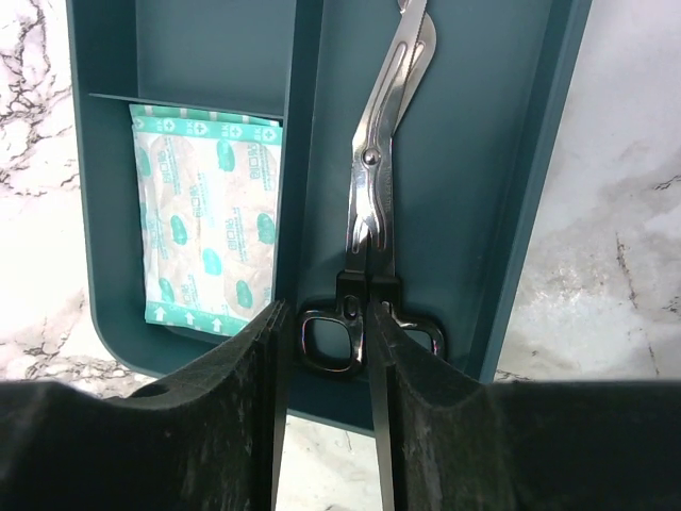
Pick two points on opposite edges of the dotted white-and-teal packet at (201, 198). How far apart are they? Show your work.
True span ≈ 9.2 cm
Edge pixels: (194, 328), (206, 112)
Span in pixels = √((206 − 194)² + (328 − 112)²) = 216 px
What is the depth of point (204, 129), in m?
0.158
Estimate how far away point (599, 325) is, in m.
0.150
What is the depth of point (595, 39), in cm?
12.7
